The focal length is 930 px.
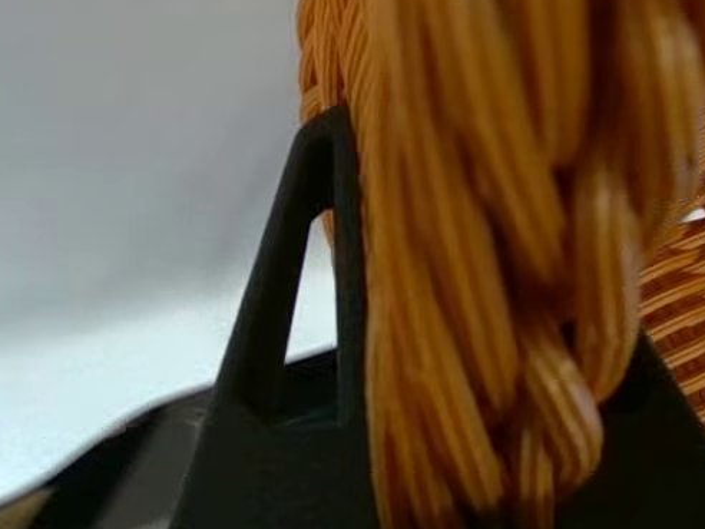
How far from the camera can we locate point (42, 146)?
216mm

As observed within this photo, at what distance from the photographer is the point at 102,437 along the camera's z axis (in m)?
0.297

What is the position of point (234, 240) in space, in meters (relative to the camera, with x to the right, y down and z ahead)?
(-0.034, -0.007, 0.266)

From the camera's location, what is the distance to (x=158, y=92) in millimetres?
221

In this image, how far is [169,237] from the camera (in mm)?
254

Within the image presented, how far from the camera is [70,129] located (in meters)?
0.216

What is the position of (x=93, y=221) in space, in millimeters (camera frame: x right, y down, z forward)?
(-67, -11, 238)

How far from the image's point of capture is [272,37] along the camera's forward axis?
22.5 centimetres

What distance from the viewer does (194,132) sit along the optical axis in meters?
0.234

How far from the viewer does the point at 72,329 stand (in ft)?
0.848

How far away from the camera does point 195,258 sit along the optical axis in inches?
10.35
